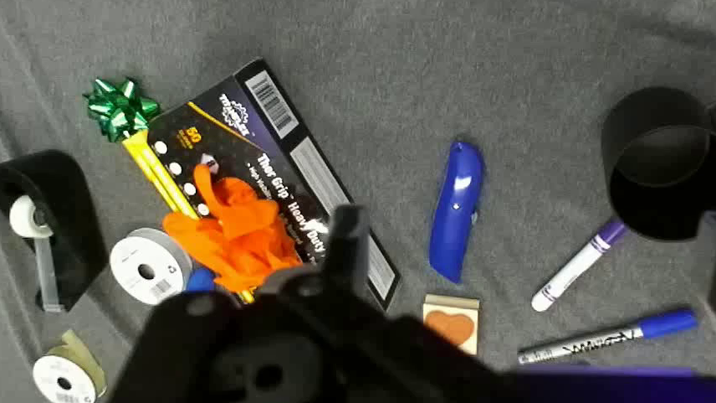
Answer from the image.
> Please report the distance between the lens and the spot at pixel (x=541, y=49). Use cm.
46.4 cm.
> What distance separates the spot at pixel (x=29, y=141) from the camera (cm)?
67.1 cm.
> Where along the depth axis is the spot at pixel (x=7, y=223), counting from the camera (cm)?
73.3 cm.
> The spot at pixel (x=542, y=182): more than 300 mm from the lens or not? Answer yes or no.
Yes.
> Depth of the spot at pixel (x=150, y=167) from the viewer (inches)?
21.9 in.
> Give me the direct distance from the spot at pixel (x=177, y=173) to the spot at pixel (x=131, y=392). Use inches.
18.7 in.
